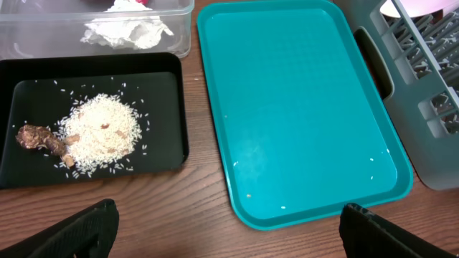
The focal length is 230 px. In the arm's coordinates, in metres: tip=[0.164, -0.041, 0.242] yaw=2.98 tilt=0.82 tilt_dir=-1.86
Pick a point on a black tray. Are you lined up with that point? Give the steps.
Black tray: at (40, 104)
Spot straight below the gripper: (205, 215)
Gap right in the picture ≈ -0.256 m
Gap up in the picture ≈ 0.155 m
Picture right, in the arm's axes = (cos(yaw), sin(yaw)) = (cos(2.98), sin(2.98)) = (-0.987, 0.161)
Picture up, in the arm's axes = (-sin(yaw), cos(yaw)) = (-0.161, -0.987)
Move = gap right × picture right + gap up × picture up = -0.256 × (-0.987, 0.161) + 0.155 × (-0.161, -0.987) = (0.228, -0.194) m
New position = tip + move = (0.164, -0.041) + (0.228, -0.194) = (0.392, -0.235) m
Distance to move = √(0.228² + (-0.194)²) = 0.299 m
Lined up (within 0.02 m)? 0.299 ≥ 0.02, so no
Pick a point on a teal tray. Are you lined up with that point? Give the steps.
Teal tray: at (313, 153)
Spot straight below the gripper: (205, 215)
Gap right in the picture ≈ 0.169 m
Gap up in the picture ≈ 0.095 m
Picture right, in the arm's axes = (cos(yaw), sin(yaw)) = (cos(2.98), sin(2.98)) = (-0.987, 0.161)
Picture up, in the arm's axes = (-sin(yaw), cos(yaw)) = (-0.161, -0.987)
Move = gap right × picture right + gap up × picture up = 0.169 × (-0.987, 0.161) + 0.095 × (-0.161, -0.987) = (-0.182, -0.067) m
New position = tip + move = (0.164, -0.041) + (-0.182, -0.067) = (-0.018, -0.108) m
Distance to move = √((-0.182)² + (-0.067)²) = 0.194 m
Lined up (within 0.02 m)? 0.194 ≥ 0.02, so no
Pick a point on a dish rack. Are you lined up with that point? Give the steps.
Dish rack: at (410, 46)
Spot straight below the gripper: (205, 215)
Gap right in the picture ≈ 0.316 m
Gap up in the picture ≈ 0.259 m
Picture right, in the arm's axes = (cos(yaw), sin(yaw)) = (cos(2.98), sin(2.98)) = (-0.987, 0.161)
Picture up, in the arm's axes = (-sin(yaw), cos(yaw)) = (-0.161, -0.987)
Move = gap right × picture right + gap up × picture up = 0.316 × (-0.987, 0.161) + 0.259 × (-0.161, -0.987) = (-0.354, -0.205) m
New position = tip + move = (0.164, -0.041) + (-0.354, -0.205) = (-0.190, -0.246) m
Distance to move = √((-0.354)² + (-0.205)²) = 0.409 m
Lined up (within 0.02 m)? 0.409 ≥ 0.02, so no
